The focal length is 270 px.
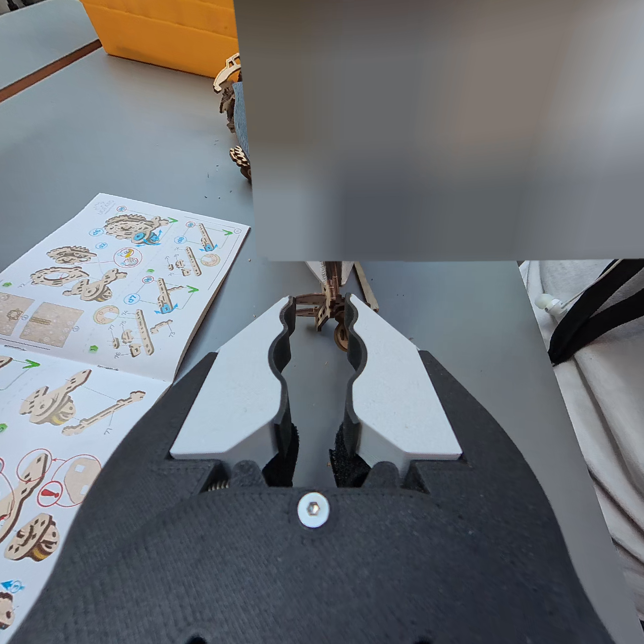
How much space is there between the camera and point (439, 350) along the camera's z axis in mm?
207

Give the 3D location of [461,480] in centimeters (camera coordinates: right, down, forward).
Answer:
(3.0, 3.4, 5.8)

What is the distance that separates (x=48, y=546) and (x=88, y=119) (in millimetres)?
406

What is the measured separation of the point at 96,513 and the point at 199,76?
545 millimetres

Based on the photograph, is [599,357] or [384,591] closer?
[384,591]

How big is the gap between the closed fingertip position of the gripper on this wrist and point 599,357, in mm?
195

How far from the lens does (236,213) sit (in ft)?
0.845

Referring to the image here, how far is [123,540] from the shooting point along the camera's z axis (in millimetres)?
50

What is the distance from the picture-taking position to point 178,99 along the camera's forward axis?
355 millimetres

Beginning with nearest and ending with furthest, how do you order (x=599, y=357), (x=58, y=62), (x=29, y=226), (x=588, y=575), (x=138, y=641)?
1. (x=138, y=641)
2. (x=588, y=575)
3. (x=599, y=357)
4. (x=29, y=226)
5. (x=58, y=62)

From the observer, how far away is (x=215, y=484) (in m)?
0.062

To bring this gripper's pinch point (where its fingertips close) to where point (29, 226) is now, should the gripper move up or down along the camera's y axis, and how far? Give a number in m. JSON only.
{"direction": "up", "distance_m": 0.063}

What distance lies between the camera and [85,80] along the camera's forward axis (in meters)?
0.352

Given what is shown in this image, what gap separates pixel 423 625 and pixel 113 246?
0.275 metres

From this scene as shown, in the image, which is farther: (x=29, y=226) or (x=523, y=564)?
(x=29, y=226)

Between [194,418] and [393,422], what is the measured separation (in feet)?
0.172

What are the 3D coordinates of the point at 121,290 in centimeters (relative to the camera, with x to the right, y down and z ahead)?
(-14.4, -2.2, 19.4)

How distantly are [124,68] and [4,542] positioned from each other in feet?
1.784

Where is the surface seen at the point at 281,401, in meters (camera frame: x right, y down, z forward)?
(-0.011, 0.023, 0.077)

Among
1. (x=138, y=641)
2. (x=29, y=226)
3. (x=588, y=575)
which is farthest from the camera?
(x=29, y=226)

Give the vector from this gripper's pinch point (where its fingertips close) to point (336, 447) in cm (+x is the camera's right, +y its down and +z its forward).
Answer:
(0.9, 9.0, 1.0)

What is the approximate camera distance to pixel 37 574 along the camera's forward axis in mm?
116

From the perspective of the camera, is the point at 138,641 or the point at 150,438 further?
the point at 150,438

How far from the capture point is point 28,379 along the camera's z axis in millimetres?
154

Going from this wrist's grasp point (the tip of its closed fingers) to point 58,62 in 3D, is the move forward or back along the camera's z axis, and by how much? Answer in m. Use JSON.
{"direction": "forward", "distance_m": 0.214}

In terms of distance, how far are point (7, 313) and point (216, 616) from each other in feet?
0.772

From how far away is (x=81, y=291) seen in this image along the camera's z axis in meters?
0.188
